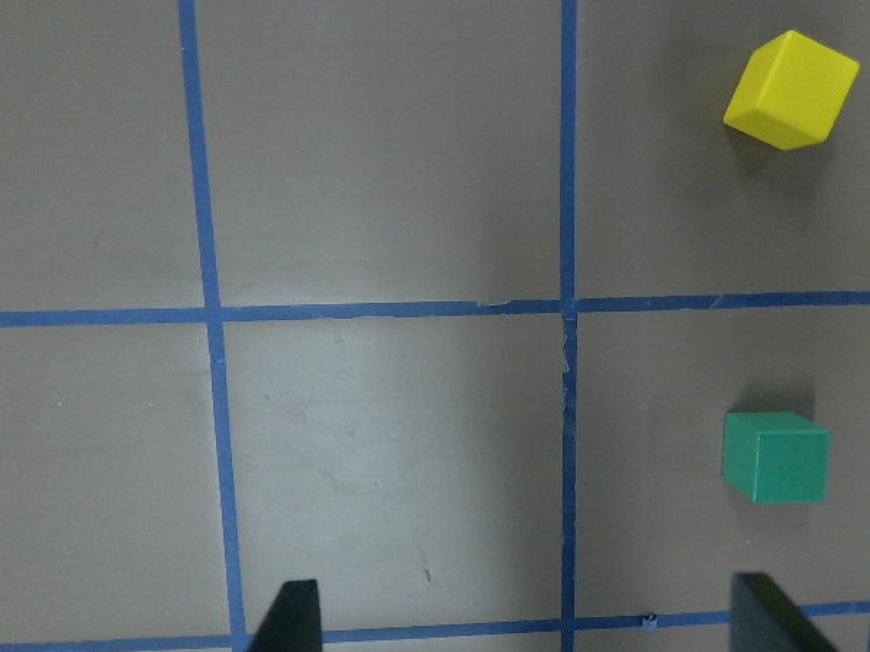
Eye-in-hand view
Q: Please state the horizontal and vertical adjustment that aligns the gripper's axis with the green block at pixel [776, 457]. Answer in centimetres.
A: right 18.9; down 4.2
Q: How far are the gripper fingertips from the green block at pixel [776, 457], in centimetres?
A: 33.5
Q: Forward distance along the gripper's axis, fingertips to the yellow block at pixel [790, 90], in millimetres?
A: 259
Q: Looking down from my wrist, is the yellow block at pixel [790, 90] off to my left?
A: no
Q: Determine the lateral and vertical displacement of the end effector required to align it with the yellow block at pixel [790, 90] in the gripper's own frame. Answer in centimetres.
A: right 18.0; up 18.6
